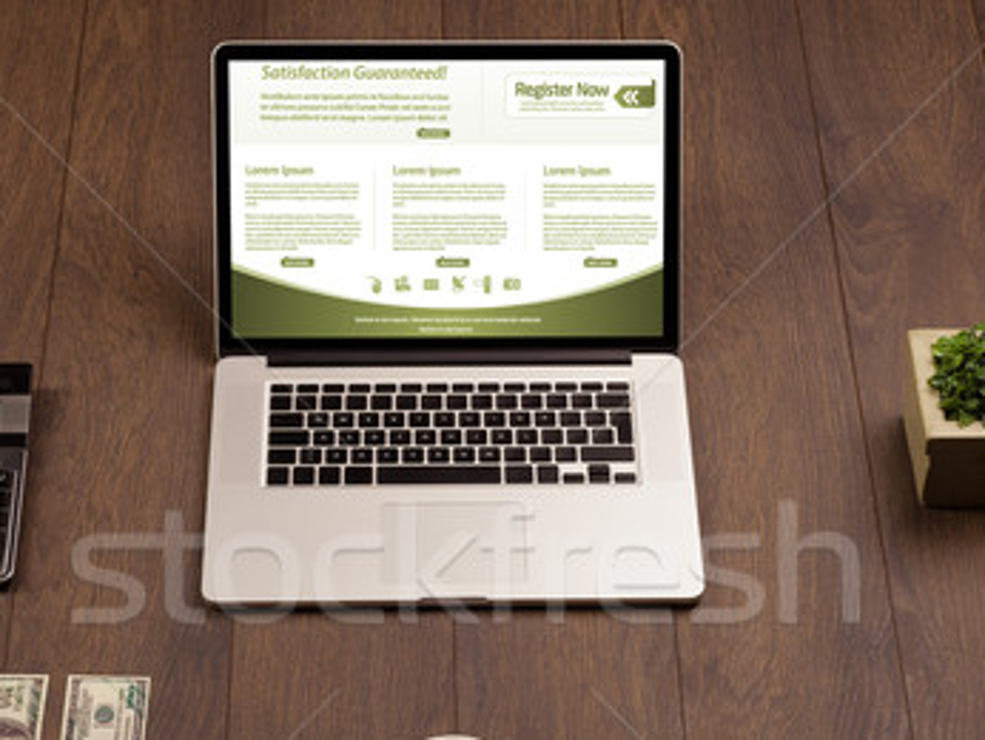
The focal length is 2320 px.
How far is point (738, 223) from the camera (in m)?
1.95
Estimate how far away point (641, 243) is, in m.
1.80
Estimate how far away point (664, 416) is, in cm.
180.1
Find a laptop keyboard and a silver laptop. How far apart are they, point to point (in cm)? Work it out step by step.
Laptop keyboard: pixel (451, 434), depth ≈ 178.2 cm
Silver laptop: pixel (448, 328), depth ≈ 180.6 cm
Gap across the image ≈ 8.3 cm
Depth gap = 180.6 − 178.2 = 2.4 cm
Straight-line distance = √(gap across the image² + depth gap²) = √(8.3² + 2.4²) = 8.6 cm
